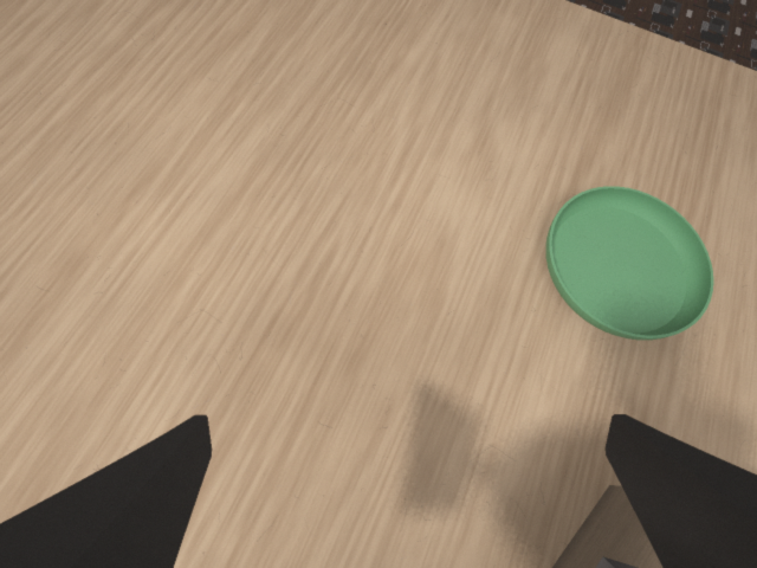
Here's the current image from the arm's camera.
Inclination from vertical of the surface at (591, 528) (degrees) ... 0
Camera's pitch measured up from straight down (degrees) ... 23
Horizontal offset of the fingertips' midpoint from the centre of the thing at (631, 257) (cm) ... 19.5
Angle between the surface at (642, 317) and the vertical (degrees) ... 90
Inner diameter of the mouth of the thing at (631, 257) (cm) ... 9.9
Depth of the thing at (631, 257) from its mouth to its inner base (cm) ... 1.4
